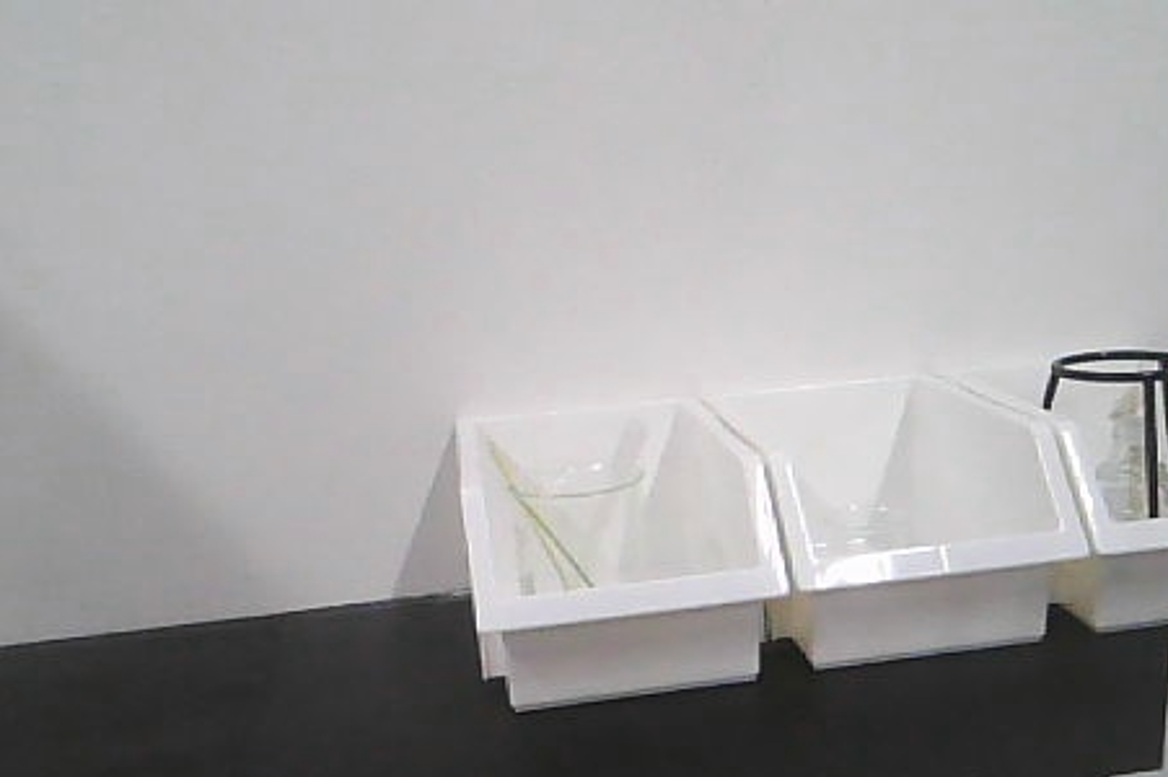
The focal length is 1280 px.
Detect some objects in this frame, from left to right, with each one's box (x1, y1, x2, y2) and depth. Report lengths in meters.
white plastic bin: [456, 401, 787, 710]; 0.764 m
clear glass beaker: [487, 422, 645, 596]; 0.706 m
white plastic bin: [710, 378, 1085, 668]; 0.832 m

